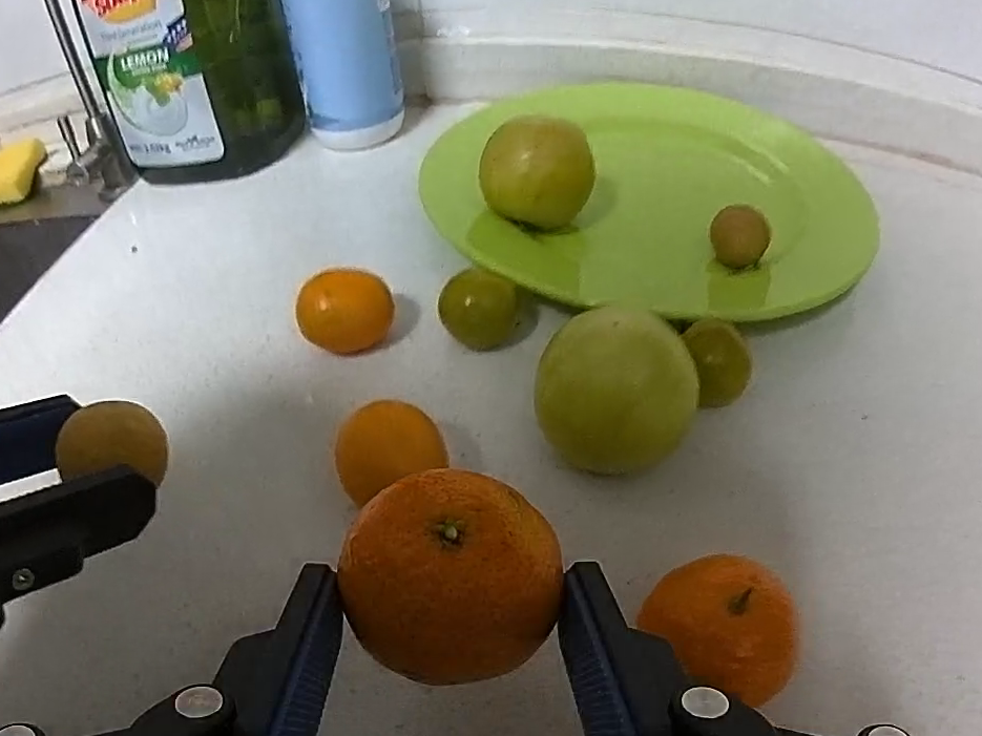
Checking: how far is the pump bottle near (339, 28) from the big green fruit near (614, 388) in inches? Leave out the unit. 10.2
Checking: how far is the small brown fruit near (740, 233) from the green plate near (809, 177) in inches? Leave out the unit. 3.7
Checking: how far is the green apple near (537, 174) from the dish soap bottle near (171, 9) in inches? Leave out the unit. 8.6
Jaw opening for the big green fruit near (614, 388) in inches? Leave out the unit. 1.9
